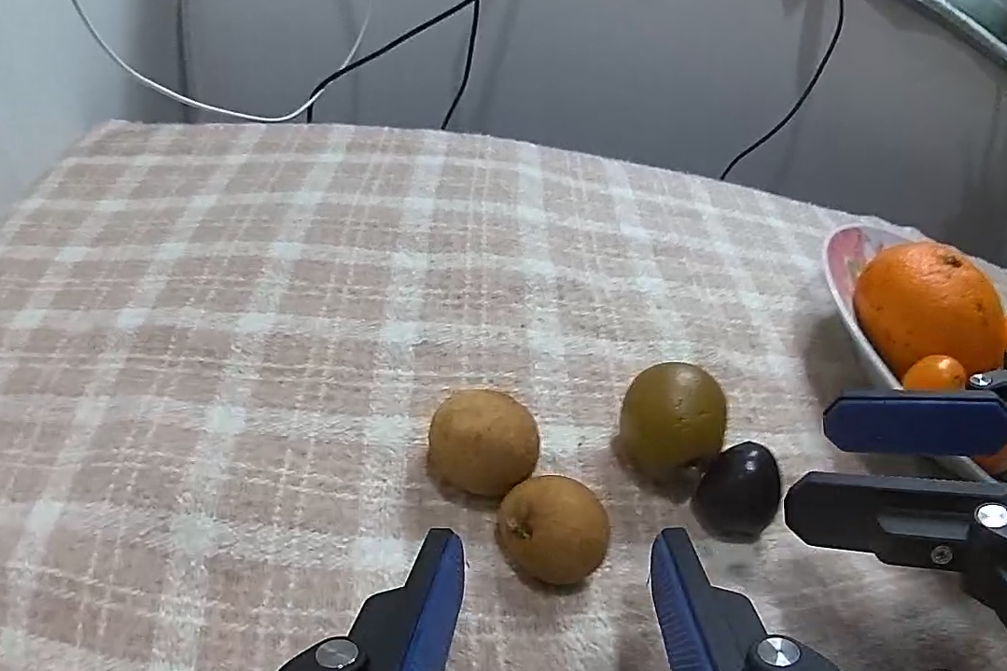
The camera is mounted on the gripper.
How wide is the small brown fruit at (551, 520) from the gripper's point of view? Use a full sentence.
For the small brown fruit at (551, 520), the width is 1.1 inches.
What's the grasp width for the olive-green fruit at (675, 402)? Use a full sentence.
A gripper closing on the olive-green fruit at (675, 402) needs an opening of about 1.2 inches.
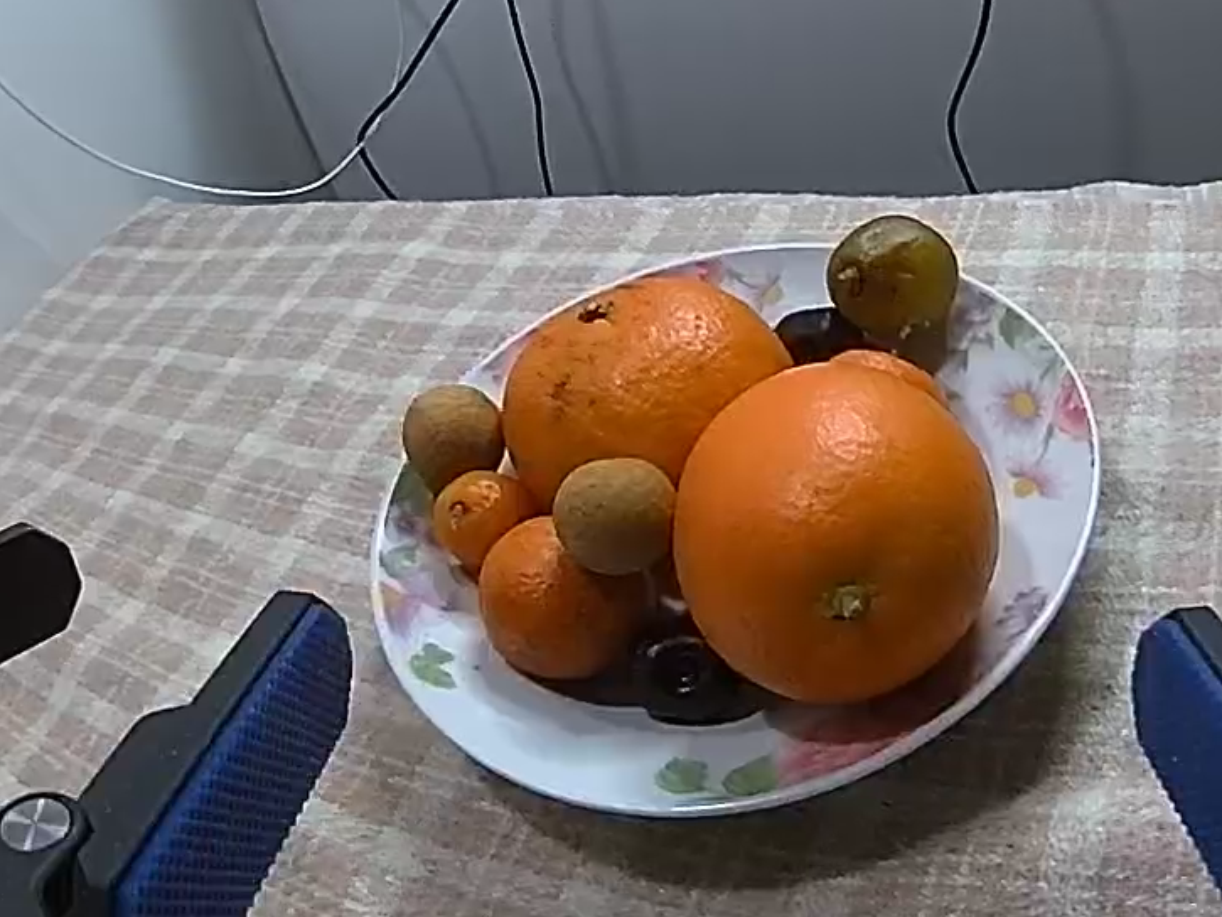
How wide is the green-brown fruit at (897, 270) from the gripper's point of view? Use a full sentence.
For the green-brown fruit at (897, 270), the width is 1.4 inches.
